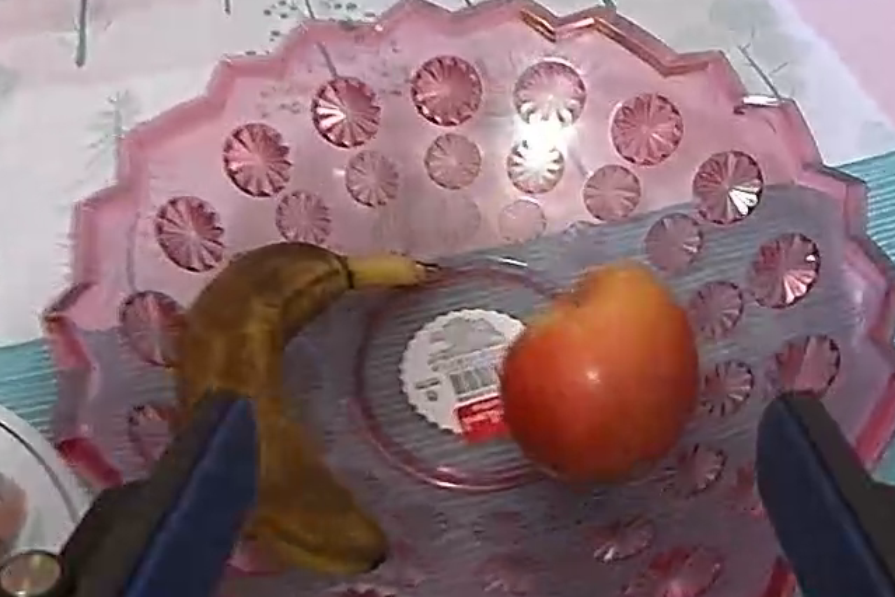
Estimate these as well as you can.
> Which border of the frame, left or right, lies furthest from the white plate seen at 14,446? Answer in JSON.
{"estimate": "right"}
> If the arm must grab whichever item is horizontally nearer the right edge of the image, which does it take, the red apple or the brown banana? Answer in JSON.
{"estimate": "the red apple"}
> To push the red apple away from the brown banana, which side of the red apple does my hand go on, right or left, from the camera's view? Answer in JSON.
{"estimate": "left"}
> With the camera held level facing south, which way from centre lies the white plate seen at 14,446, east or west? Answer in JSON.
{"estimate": "east"}
